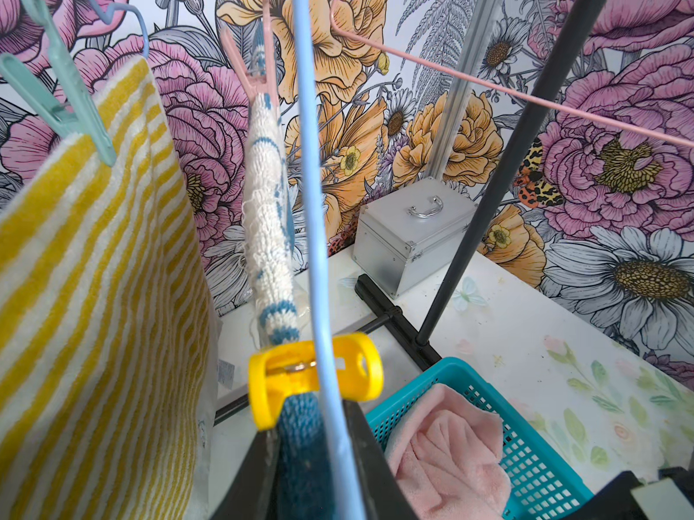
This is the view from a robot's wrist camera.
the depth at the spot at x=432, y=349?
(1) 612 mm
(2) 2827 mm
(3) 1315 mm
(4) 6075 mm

1

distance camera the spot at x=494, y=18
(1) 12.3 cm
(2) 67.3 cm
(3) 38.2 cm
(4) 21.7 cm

2

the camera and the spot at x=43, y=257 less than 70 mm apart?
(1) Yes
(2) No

2

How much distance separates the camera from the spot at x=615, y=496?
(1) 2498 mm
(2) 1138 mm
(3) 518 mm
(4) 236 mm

4

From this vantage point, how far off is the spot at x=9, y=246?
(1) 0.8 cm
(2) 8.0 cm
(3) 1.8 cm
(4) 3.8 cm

2

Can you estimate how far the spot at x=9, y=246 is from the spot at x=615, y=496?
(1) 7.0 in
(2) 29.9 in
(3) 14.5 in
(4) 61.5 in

3

